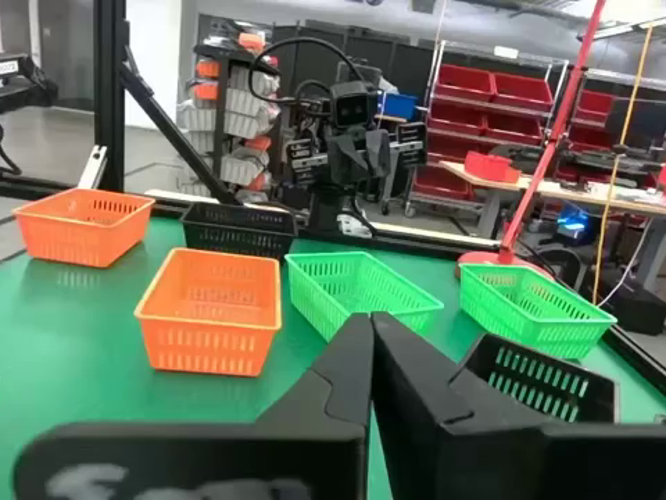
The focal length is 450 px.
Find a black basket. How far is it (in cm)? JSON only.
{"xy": [225, 228], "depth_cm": 56.5}
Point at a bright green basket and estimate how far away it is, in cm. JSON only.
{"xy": [541, 299], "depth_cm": 54.8}
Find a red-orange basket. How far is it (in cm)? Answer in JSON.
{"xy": [208, 307], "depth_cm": 45.6}
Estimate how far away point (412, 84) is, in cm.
375.0
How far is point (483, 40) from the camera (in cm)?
383.5
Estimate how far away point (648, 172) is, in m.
2.947
